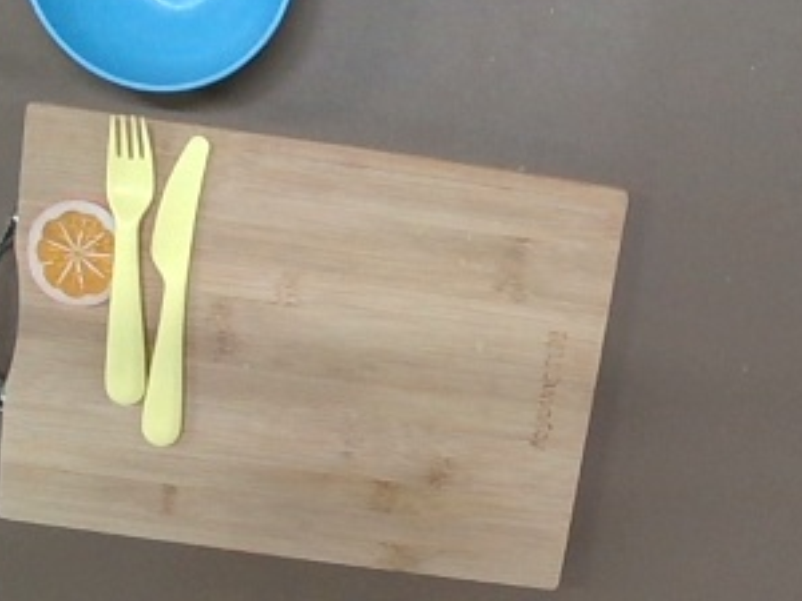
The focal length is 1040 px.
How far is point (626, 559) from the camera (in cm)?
62.5
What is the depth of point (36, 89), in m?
0.567
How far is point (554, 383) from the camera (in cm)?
59.0
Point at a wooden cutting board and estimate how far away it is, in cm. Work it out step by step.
Pixel: (396, 316)
Opposite edges: (18, 309), (593, 389)
Size in the image = √((593 − 18)² + (389 − 309)²) = 581 px
Physical size ≈ 32.5 cm
Distance from the camera = focal length × physical size / size in the image = 1040 × 32.5 / 581 = 58.2 cm
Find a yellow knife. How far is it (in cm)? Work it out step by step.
Pixel: (172, 239)
Opposite edges: (155, 444), (185, 147)
Size in the image = √((185 − 155)² + (444 − 147)²) = 299 px
Physical size ≈ 16.8 cm
Distance from the camera = focal length × physical size / size in the image = 1040 × 16.8 / 299 = 58.4 cm
